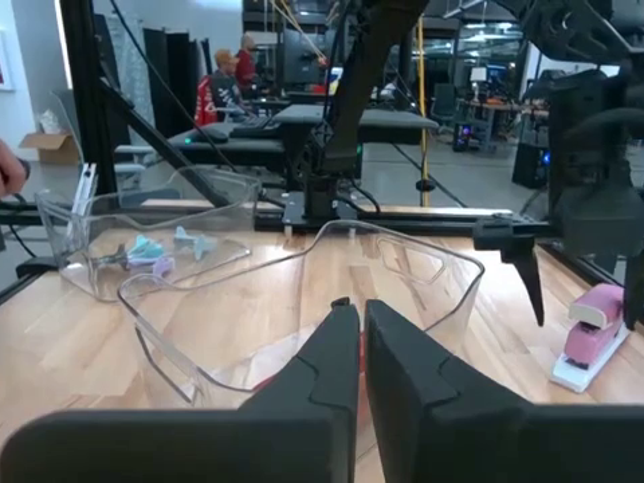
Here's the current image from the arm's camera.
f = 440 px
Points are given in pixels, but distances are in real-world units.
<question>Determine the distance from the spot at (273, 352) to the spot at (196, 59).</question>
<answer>About 572.0 cm.</answer>
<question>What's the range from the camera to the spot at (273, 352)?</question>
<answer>About 41.5 cm.</answer>
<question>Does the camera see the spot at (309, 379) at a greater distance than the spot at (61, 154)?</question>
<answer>No.</answer>
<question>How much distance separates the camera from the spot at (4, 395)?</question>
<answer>About 34.7 cm.</answer>
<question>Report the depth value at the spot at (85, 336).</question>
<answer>About 43.1 cm.</answer>
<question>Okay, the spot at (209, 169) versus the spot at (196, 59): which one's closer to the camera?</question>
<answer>The spot at (209, 169).</answer>
